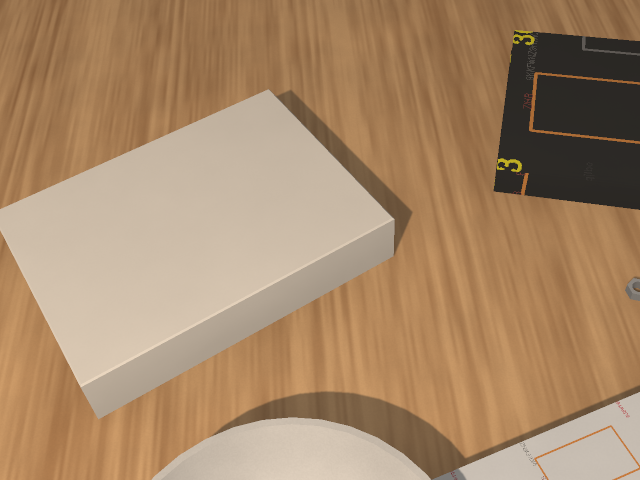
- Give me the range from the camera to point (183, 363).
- 37.8 cm
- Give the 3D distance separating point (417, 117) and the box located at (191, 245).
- 17.3 cm
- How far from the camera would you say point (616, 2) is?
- 55.4 cm
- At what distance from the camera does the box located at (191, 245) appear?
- 39.4 cm
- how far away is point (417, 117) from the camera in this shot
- 49.0 cm
